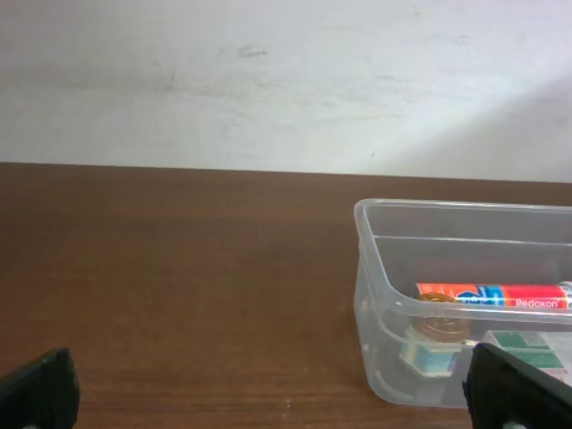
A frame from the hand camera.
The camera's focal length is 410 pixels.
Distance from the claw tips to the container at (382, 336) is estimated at 0.173 metres.
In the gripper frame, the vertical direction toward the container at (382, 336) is down.
